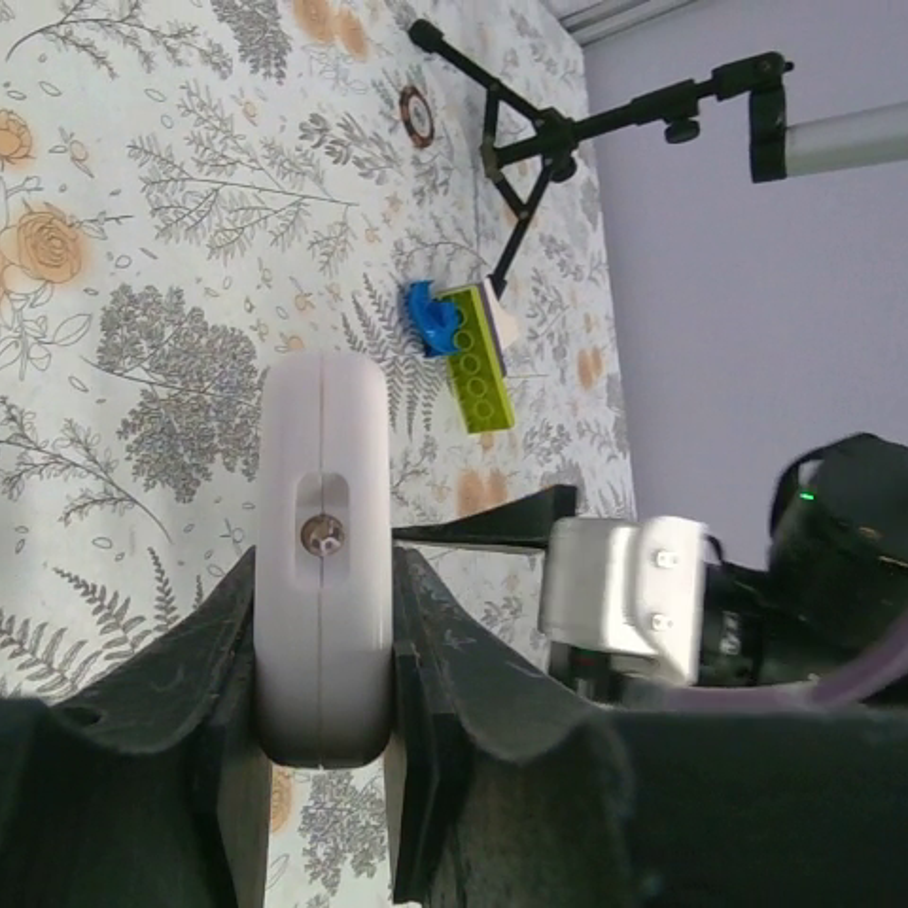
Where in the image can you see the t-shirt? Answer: Not in frame
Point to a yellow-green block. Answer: (477, 358)
